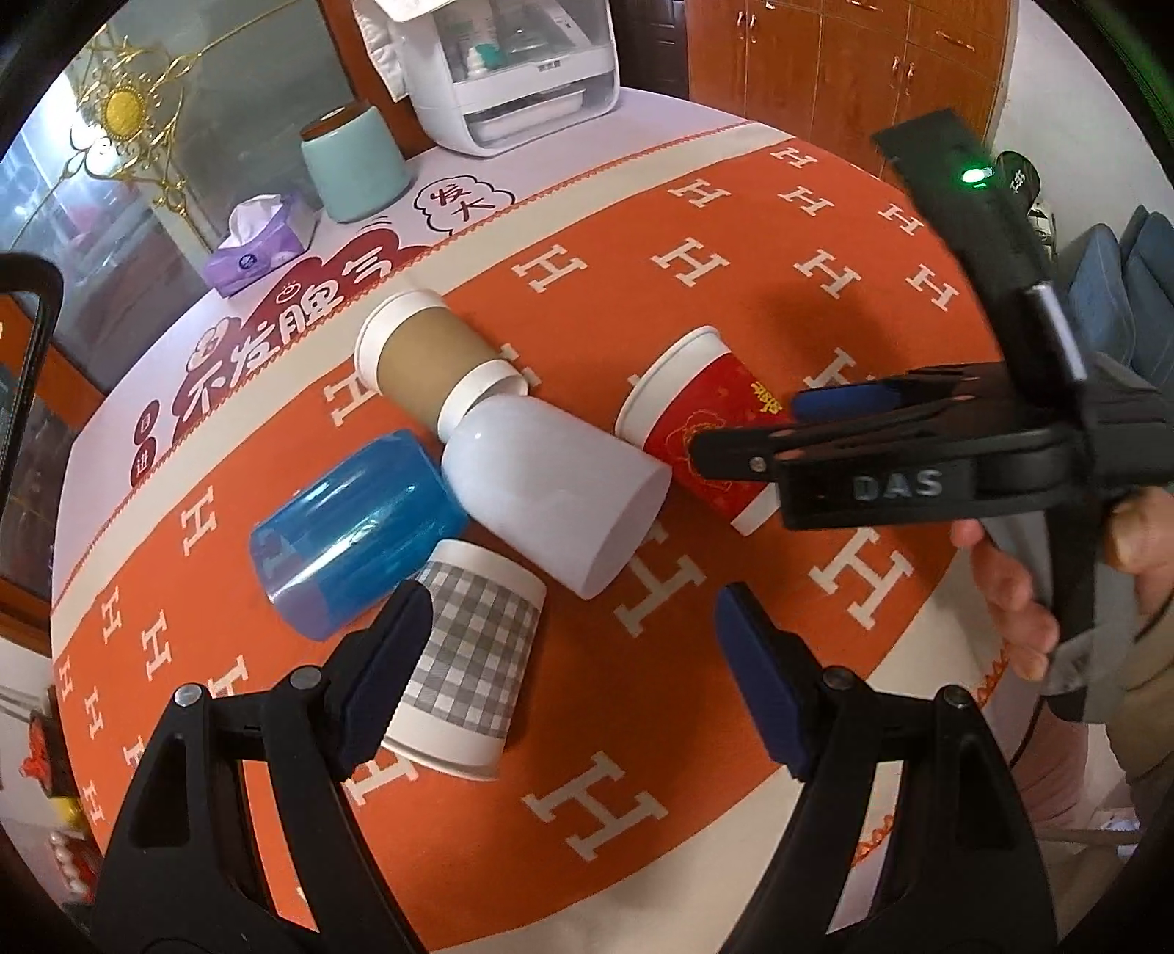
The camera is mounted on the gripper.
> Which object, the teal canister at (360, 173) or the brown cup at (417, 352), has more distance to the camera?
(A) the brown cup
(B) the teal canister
B
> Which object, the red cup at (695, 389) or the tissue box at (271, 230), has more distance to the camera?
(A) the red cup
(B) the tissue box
B
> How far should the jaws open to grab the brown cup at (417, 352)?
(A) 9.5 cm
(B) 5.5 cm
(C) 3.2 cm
B
